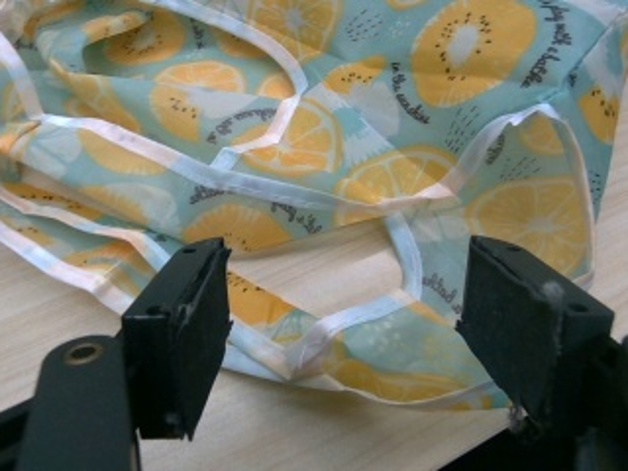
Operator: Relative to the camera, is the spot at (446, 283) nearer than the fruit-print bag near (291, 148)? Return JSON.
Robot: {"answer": true}
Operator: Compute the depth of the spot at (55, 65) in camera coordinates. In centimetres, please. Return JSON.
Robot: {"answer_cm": 19}
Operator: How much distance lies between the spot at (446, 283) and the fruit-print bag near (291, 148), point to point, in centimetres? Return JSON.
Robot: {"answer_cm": 8}
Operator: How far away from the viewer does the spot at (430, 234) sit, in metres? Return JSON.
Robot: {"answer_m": 0.16}
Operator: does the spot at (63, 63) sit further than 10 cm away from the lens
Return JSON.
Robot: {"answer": true}
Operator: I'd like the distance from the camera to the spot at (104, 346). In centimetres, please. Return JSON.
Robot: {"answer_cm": 7}
